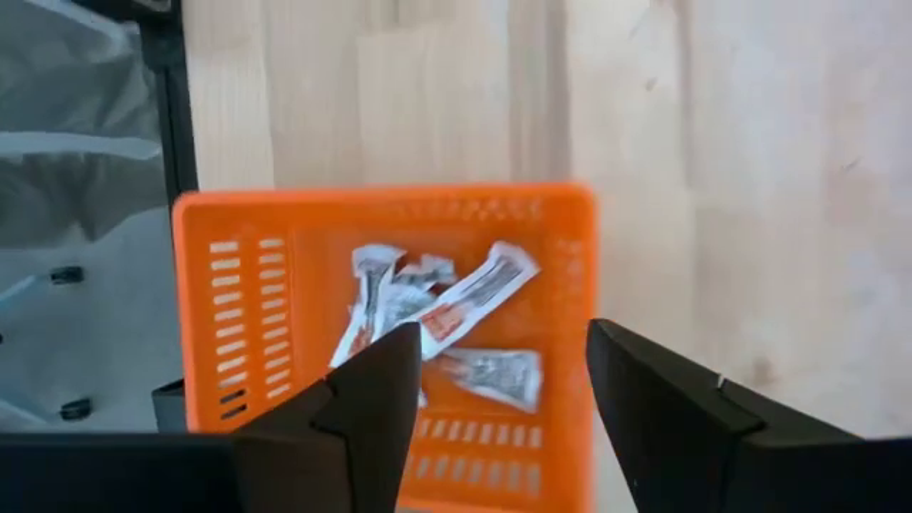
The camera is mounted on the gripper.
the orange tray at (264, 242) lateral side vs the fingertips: left
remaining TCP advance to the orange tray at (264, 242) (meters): 0.10
